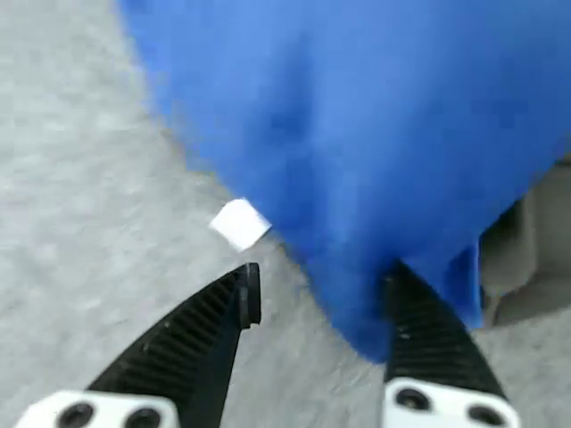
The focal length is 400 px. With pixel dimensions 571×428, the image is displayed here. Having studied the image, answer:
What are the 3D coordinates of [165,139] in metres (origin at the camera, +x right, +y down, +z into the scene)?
(-0.033, -0.021, 0.123)

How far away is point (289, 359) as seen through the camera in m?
0.143

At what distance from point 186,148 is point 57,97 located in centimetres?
4.0

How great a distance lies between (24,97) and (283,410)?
0.134m

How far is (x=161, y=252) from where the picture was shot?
0.133 meters

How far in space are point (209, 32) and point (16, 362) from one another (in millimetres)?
130

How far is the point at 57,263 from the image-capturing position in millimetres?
133

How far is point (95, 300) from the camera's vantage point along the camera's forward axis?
0.449 feet

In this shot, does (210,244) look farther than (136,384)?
Yes

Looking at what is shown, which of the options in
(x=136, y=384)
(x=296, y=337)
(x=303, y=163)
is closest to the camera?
(x=136, y=384)

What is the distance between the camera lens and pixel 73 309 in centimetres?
13.8

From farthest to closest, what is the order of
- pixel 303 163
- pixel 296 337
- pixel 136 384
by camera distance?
pixel 296 337
pixel 303 163
pixel 136 384

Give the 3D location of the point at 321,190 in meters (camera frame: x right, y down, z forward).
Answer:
(0.013, -0.005, 0.114)

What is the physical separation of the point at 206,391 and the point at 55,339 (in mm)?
84

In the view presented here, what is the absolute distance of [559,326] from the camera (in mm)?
138

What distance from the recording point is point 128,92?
0.119m

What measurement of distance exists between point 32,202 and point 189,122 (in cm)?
5.8

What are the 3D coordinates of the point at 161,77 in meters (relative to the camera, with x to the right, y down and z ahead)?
(-0.032, -0.037, 0.115)

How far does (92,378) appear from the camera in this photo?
0.478 feet

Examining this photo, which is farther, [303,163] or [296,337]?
[296,337]

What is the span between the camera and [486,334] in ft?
0.457

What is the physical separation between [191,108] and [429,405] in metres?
0.093
